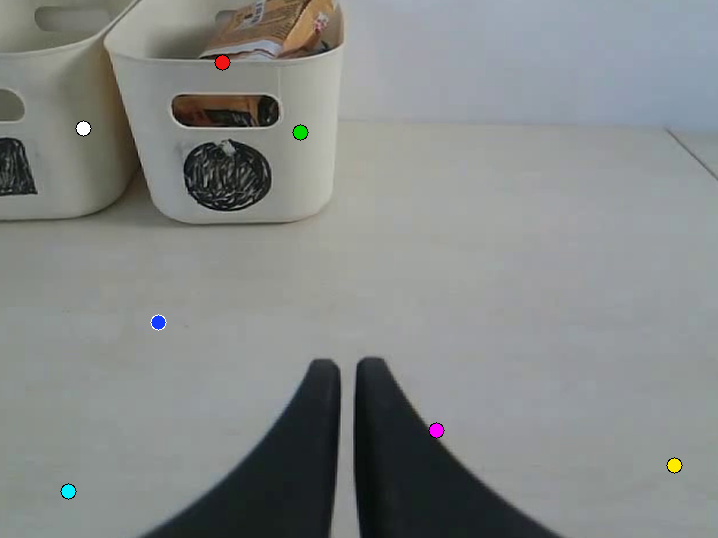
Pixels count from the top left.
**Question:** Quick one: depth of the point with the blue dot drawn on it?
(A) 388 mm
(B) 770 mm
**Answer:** A

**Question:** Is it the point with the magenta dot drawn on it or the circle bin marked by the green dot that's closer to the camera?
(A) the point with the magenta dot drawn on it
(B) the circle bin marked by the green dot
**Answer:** A

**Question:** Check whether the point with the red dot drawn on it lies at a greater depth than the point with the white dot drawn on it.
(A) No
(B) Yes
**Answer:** A

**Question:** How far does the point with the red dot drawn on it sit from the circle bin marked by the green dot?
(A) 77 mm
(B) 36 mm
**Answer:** A

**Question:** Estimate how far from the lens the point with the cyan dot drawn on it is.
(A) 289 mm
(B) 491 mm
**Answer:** A

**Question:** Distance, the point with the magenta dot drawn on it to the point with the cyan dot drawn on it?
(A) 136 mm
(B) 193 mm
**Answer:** B

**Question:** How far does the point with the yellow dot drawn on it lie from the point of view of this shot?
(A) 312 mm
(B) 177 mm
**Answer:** A

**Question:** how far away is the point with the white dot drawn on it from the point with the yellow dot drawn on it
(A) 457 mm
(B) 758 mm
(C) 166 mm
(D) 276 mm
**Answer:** A

